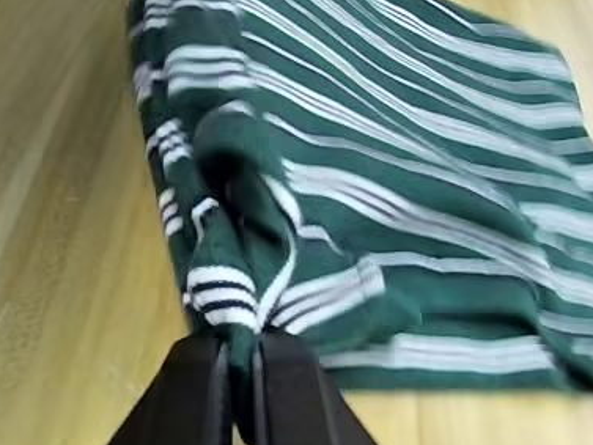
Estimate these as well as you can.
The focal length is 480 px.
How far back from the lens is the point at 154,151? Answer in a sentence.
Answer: It's 13.7cm away.
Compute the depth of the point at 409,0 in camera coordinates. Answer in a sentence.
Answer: The depth is 31.1cm.
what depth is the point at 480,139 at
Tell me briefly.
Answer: Maybe 26.1cm.
